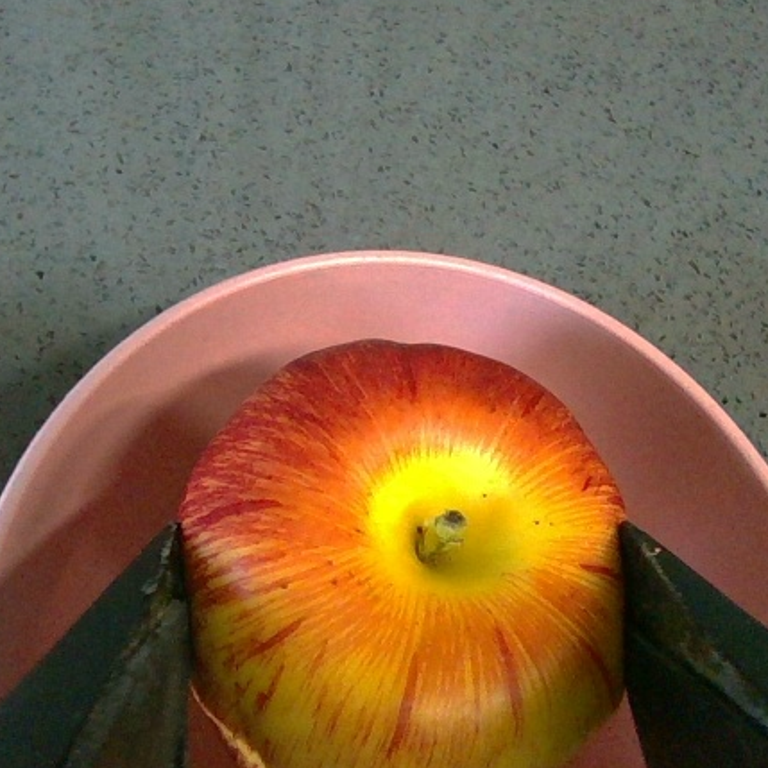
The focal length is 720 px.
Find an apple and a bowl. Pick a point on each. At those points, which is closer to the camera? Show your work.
Apple: pixel (400, 516), depth ≈ 9.0 cm
Bowl: pixel (97, 484), depth ≈ 11.8 cm
Depths: 9.0 < 11.8
Closer: apple
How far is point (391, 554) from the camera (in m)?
0.09
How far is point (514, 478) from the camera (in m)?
0.09
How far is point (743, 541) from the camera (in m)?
0.12
